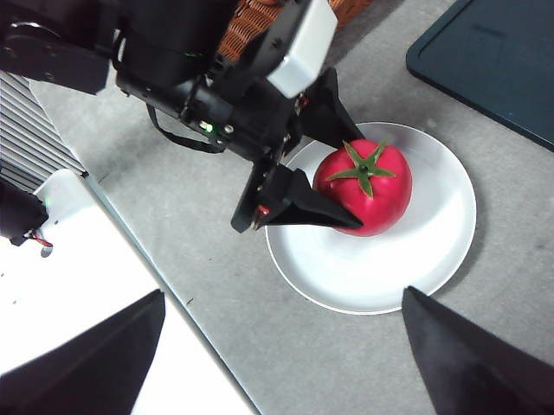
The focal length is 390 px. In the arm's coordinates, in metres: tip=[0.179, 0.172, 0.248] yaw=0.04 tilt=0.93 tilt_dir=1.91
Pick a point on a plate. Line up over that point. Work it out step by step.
Plate: at (351, 274)
Going straight down, the gripper lands at: (386, 374)
Error right in the image: about -0.021 m
Error up in the image: about 0.081 m
Image right, in the arm's axes = (cos(yaw), sin(yaw)) = (cos(0.04), sin(0.04)) = (0.999, 0.040)
Image up, in the arm's axes = (-sin(yaw), cos(yaw)) = (-0.040, 0.999)
Move = error right * image right + error up * image up = -0.021 * (0.999, 0.040) + 0.081 * (-0.040, 0.999) = (-0.024, 0.080) m
New position = tip + move = (0.179, 0.172) + (-0.024, 0.080) = (0.155, 0.252) m
Length of the move = sqrt((-0.024)^2 + 0.080^2) = 0.084 m
Lined up to begin with (within 0.02 m)? 0.084 >= 0.02, so no
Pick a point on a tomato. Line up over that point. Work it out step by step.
Tomato: at (366, 176)
Going straight down, the gripper lands at: (386, 374)
Error right in the image: about 0.013 m, ignoring height (the point only appears left of the landing spot because of the viewpoint)
Error up in the image: about 0.126 m
Image right, in the arm's axes = (cos(yaw), sin(yaw)) = (cos(0.04), sin(0.04)) = (0.999, 0.040)
Image up, in the arm's axes = (-sin(yaw), cos(yaw)) = (-0.040, 0.999)
Move = error right * image right + error up * image up = 0.013 * (0.999, 0.040) + 0.126 * (-0.040, 0.999) = (0.008, 0.126) m
New position = tip + move = (0.179, 0.172) + (0.008, 0.126) = (0.187, 0.298) m
Length of the move = sqrt(0.008^2 + 0.126^2) = 0.126 m
Lined up to begin with (within 0.02 m)? 0.126 >= 0.02, so no
